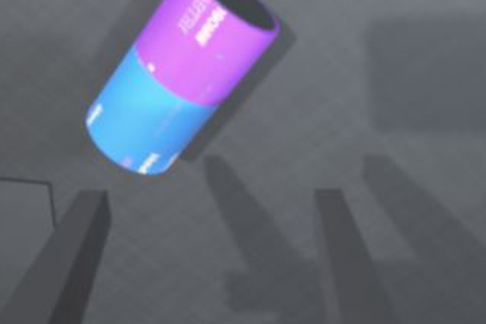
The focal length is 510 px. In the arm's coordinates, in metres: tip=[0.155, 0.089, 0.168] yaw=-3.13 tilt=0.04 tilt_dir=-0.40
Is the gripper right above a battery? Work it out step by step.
Battery: at (180, 69)
Spot straight below the gripper: (229, 77)
Gap right in the picture: about -0.011 m
Gap up in the picture: about 0.019 m
Picture right, in the arm's axes = (cos(yaw), sin(yaw)) = (cos(-3.13), sin(-3.13)) = (-1.000, -0.012)
Picture up, in the arm's axes = (-sin(yaw), cos(yaw)) = (0.012, -1.000)
Move = gap right * picture right + gap up * picture up = -0.011 * (-1.000, -0.012) + 0.019 * (0.012, -1.000) = (0.011, -0.019) m
New position = tip + move = (0.155, 0.089) + (0.011, -0.019) = (0.166, 0.070) m
Length of the move = sqrt(0.011^2 + (-0.019)^2) = 0.022 m
Lined up (within 0.02 m)? 0.022 >= 0.02, so no
